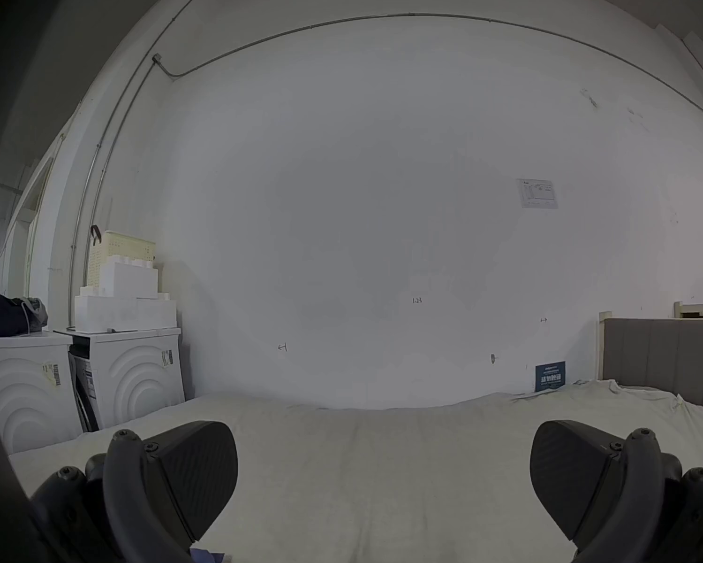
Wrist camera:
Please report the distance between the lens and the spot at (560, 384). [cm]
about 94.5 cm
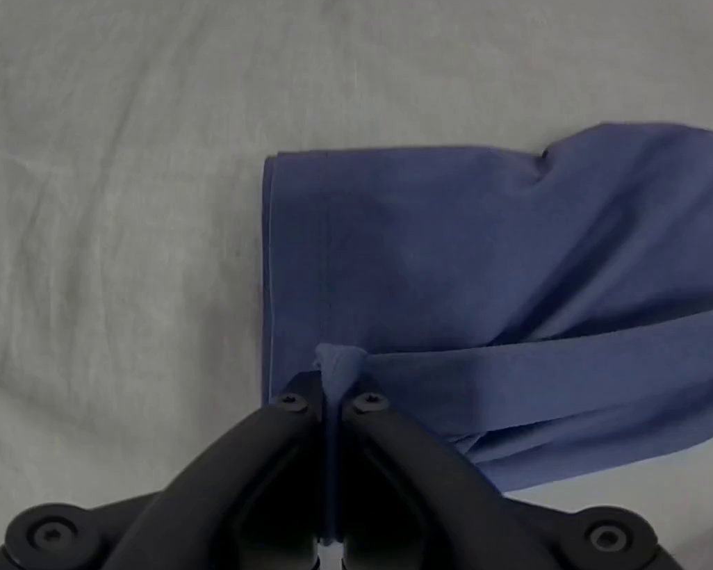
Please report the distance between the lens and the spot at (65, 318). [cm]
about 12.9 cm
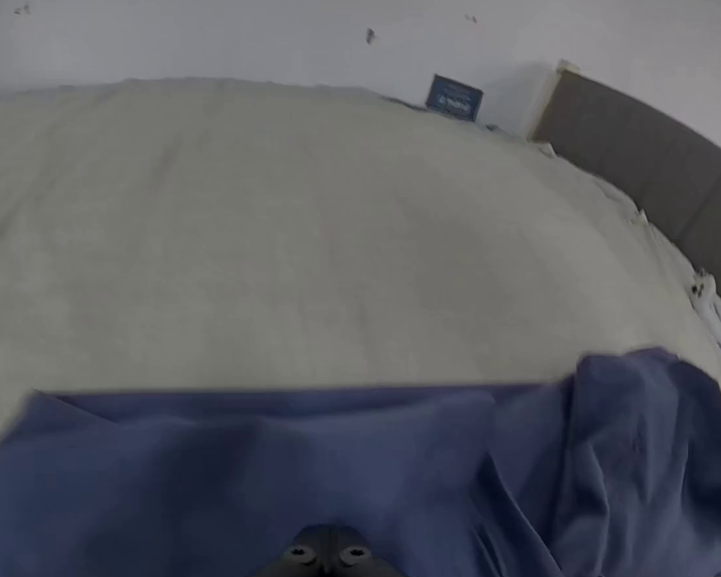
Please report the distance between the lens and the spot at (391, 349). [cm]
about 20.6 cm
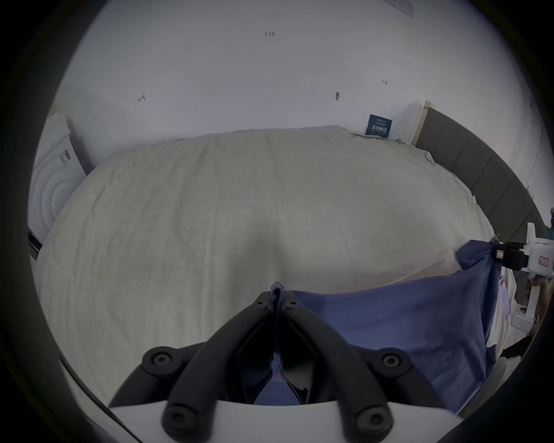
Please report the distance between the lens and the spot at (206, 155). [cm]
about 46.9 cm
